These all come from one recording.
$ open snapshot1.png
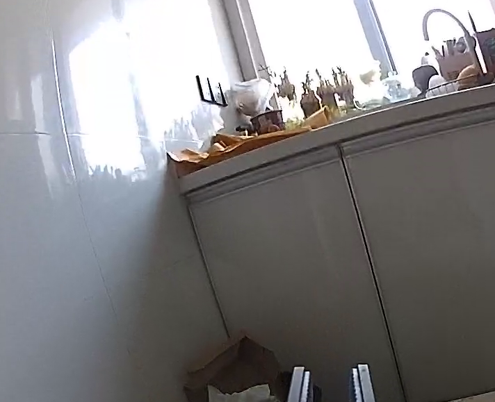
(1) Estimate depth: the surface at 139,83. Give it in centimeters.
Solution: 100.5 centimeters.
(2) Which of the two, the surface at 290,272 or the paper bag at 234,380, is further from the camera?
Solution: The surface at 290,272.
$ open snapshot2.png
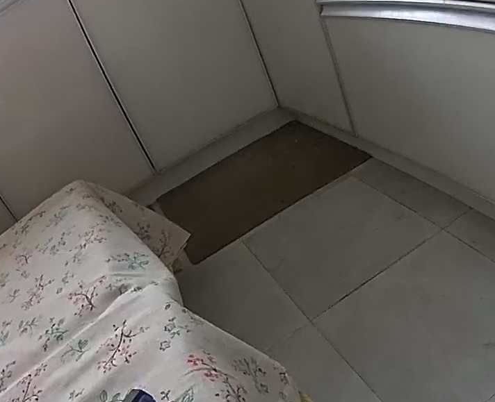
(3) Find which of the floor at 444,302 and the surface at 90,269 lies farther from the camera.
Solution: The floor at 444,302.
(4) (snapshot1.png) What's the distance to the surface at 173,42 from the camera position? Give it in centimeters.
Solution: 121.8 centimeters.
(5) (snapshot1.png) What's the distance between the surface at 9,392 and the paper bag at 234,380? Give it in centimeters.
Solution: 47.6 centimeters.
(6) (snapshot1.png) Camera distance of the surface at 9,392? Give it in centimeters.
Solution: 47.5 centimeters.
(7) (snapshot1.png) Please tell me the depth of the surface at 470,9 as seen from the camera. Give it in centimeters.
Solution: 133.0 centimeters.
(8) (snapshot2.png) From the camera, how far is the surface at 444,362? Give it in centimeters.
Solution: 50.2 centimeters.
